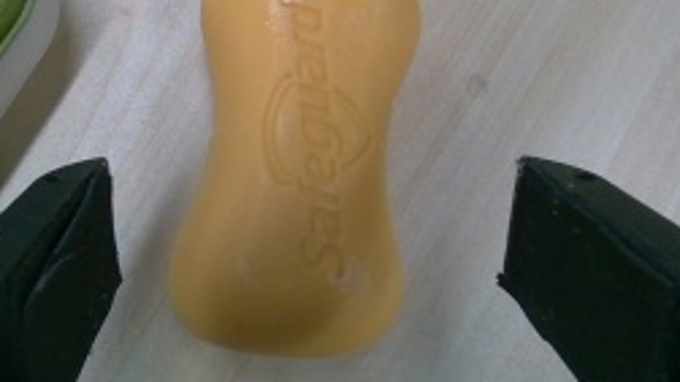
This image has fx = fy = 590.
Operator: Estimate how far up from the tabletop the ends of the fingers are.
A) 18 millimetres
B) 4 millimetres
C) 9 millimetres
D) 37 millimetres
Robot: D)
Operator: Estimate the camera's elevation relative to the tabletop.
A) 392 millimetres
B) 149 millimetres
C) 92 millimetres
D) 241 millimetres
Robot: B)
